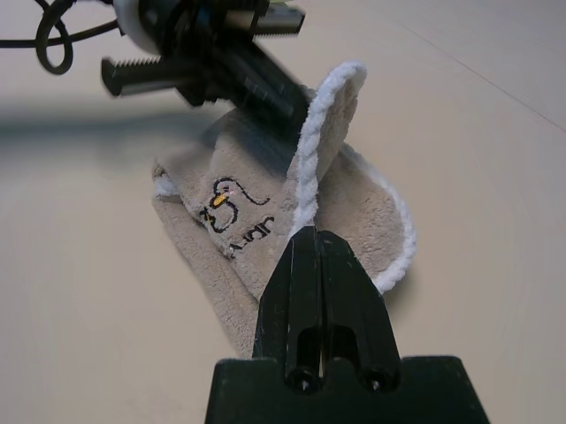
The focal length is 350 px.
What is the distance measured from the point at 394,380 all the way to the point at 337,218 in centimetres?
13.7

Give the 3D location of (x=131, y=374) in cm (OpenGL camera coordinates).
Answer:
(-6.8, -7.7, -15.9)

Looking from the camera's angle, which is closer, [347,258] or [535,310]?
[347,258]

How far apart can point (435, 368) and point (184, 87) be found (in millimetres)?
186

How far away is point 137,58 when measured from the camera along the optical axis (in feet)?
1.103

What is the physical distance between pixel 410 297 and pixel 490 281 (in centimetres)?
6.3

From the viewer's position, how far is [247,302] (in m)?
0.185

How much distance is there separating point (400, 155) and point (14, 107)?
0.312m

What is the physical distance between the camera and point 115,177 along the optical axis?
9.27 inches

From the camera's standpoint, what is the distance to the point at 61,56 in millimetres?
317

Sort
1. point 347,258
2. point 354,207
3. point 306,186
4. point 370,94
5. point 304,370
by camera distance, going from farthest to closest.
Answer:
point 370,94 → point 354,207 → point 306,186 → point 347,258 → point 304,370

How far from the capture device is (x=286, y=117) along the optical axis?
0.171 m

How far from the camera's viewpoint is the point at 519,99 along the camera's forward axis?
42.3 cm

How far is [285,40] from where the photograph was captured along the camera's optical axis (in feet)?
1.390

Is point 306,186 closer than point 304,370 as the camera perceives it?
No

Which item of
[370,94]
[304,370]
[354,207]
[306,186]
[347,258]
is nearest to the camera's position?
[304,370]

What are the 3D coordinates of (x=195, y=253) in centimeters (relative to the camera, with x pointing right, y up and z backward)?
(-4.8, -2.6, -20.0)

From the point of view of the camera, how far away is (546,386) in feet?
0.617

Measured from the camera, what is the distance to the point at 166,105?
29.6cm

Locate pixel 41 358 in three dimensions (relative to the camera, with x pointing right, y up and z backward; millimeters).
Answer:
(-108, -68, -157)

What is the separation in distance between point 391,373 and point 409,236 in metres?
0.138

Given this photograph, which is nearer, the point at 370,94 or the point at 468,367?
the point at 468,367

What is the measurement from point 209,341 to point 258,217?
68mm
